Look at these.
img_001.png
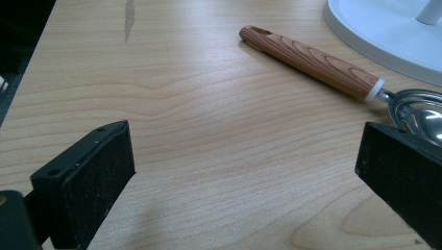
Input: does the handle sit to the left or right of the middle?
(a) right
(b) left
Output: a
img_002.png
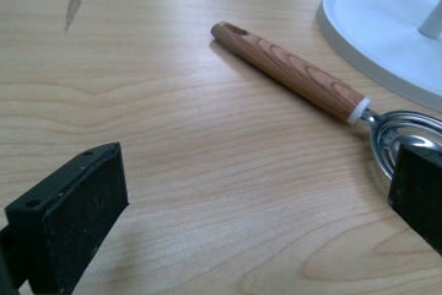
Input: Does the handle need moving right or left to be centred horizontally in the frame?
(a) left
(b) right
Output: a
